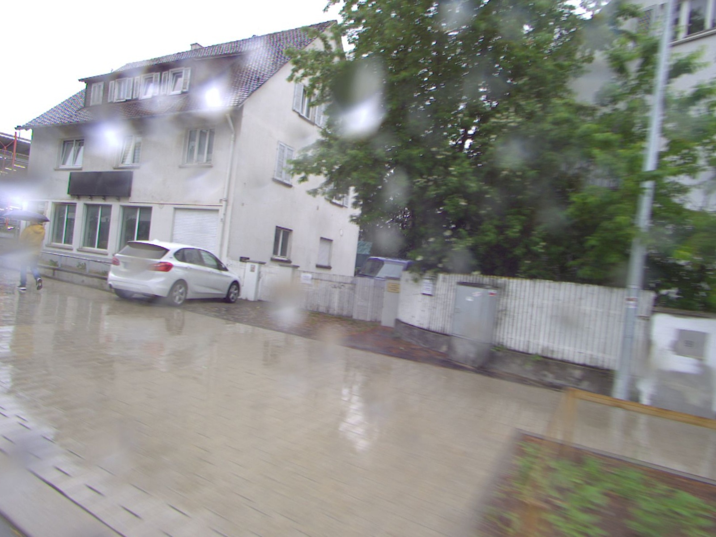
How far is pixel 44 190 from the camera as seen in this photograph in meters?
21.5

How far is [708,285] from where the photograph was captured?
7.42 m

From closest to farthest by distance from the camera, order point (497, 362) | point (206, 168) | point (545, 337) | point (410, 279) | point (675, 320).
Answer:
point (675, 320)
point (545, 337)
point (497, 362)
point (410, 279)
point (206, 168)

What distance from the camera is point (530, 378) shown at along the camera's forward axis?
23.9 feet

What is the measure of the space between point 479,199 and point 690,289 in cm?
381

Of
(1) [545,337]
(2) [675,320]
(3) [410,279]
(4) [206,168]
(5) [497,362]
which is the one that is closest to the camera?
(2) [675,320]

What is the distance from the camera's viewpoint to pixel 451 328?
29.0 ft

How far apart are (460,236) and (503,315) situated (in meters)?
2.30

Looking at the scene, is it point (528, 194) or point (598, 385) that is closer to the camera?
point (598, 385)

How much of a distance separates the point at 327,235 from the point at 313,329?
11280 mm

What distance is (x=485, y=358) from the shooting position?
7.71 m

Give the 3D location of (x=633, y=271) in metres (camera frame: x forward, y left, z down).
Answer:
(7.18, -4.39, 0.06)

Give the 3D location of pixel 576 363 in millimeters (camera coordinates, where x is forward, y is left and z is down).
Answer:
(6913, -3387, 1420)

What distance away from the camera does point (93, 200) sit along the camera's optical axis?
19.5 m

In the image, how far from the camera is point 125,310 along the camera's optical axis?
9.66 metres

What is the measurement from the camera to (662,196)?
21.7ft

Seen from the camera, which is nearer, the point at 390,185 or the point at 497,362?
the point at 497,362

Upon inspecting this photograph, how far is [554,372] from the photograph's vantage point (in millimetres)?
7033

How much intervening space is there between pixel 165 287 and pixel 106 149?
12119mm

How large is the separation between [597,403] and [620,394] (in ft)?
1.12

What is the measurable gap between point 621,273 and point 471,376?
277 centimetres

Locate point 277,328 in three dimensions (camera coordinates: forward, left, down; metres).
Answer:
(9.83, 1.81, 1.30)

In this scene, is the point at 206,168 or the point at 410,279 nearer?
the point at 410,279
